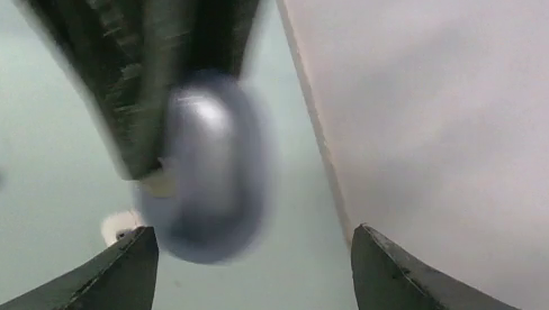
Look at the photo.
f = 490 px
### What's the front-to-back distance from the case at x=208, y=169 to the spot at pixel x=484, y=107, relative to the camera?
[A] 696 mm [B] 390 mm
B

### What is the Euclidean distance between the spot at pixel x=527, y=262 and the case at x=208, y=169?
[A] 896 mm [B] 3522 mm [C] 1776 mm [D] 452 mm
D

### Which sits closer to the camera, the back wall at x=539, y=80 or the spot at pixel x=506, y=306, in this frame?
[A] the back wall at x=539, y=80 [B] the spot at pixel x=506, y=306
B

